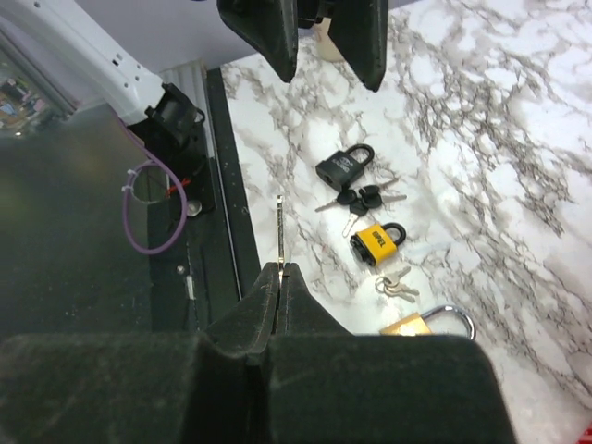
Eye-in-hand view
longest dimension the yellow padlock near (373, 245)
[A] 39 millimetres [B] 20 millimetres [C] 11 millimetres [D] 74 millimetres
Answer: D
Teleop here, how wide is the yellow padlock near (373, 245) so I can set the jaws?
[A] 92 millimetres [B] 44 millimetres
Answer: B
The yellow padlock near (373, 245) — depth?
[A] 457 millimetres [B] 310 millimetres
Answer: A
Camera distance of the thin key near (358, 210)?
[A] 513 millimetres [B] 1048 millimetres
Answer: A
